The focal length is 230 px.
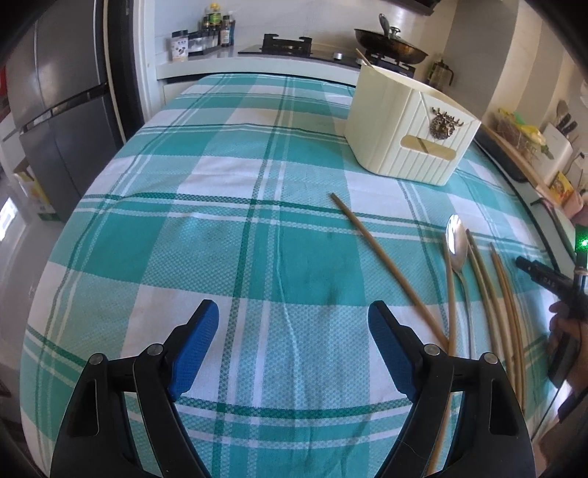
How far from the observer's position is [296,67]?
502mm

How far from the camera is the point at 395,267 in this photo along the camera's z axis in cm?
18.5

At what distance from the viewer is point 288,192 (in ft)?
0.738

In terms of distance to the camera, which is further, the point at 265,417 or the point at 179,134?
the point at 179,134

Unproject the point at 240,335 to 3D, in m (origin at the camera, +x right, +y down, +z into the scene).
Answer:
(-0.034, 0.061, 0.139)

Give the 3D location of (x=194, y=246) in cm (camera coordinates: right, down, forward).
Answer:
(-8.0, 0.3, 17.5)

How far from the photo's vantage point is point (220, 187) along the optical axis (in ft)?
0.717

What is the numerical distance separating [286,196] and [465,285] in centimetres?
20.8

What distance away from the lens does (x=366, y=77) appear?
227mm

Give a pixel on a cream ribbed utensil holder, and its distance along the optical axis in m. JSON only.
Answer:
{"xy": [408, 136], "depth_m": 0.220}

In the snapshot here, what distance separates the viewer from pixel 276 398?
0.118 meters

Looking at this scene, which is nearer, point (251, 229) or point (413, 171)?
point (251, 229)

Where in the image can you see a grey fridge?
(55, 110)

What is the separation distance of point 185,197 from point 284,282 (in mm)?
131

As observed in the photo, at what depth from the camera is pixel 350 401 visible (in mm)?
120

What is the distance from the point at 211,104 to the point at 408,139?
0.355 meters

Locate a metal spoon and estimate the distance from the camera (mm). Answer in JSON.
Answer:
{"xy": [456, 246], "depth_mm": 197}

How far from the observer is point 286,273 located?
0.566 feet

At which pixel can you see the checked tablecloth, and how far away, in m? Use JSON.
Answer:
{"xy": [228, 228], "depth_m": 0.190}

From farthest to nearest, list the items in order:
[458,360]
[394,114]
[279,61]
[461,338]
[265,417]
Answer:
[279,61] > [394,114] > [461,338] > [265,417] > [458,360]

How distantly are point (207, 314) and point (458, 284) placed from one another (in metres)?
0.228
